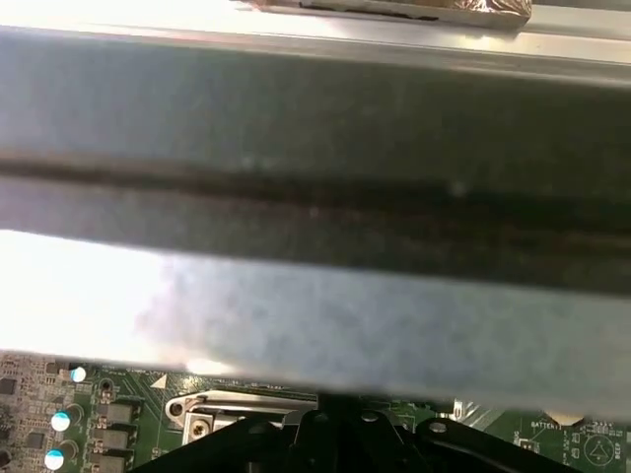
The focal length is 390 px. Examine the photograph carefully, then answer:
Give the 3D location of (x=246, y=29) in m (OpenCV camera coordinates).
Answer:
(-0.037, -0.116, 0.212)

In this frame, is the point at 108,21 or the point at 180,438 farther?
the point at 108,21

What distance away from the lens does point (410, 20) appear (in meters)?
0.21

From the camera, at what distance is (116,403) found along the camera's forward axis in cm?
16.4

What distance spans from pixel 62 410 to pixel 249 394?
0.08m

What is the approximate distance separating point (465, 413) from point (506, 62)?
0.592 feet

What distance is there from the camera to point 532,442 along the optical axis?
16.5cm

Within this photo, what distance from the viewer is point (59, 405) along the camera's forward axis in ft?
0.55

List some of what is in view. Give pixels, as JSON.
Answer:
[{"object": "case wall", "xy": [315, 197]}]

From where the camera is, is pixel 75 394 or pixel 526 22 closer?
pixel 75 394

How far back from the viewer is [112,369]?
0.17m

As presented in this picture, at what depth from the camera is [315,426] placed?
103 millimetres

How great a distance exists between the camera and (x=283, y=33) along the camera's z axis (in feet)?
0.69

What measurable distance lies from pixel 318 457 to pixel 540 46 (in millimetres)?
231

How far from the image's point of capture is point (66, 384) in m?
0.17

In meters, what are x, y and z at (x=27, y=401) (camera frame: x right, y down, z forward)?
(-0.125, 0.070, 0.169)
